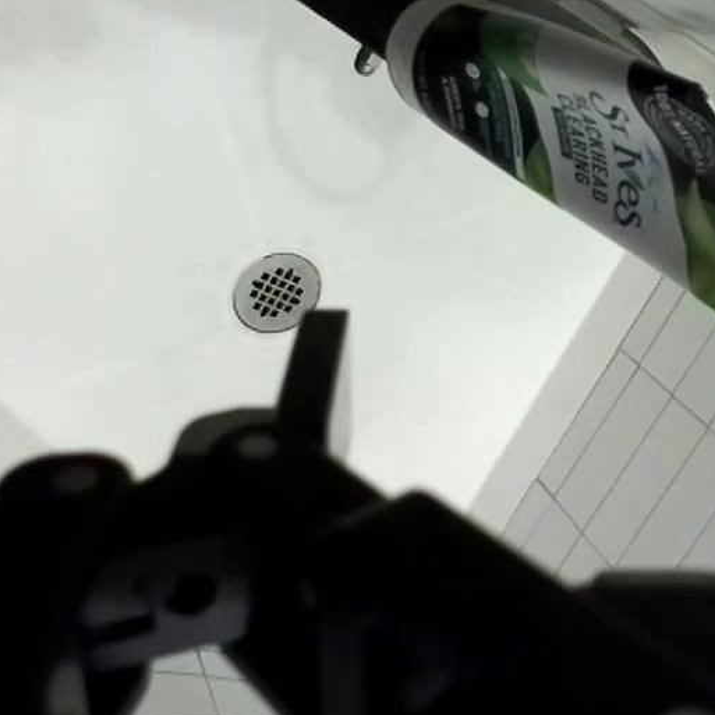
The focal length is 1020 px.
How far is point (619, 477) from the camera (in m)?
1.446
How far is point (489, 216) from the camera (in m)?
1.455
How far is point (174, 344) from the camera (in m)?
1.298
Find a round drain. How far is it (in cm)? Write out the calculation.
Position in the image: (280, 280)
Opposite edges: (243, 324), (307, 260)
Size in pixels = √((307 - 243)² + (324 - 260)²) = 91 px
Physical size ≈ 11.8 cm
Distance = focal length · physical size / size in pixels = 1020 · 11.8 / 91 = 132.3 cm
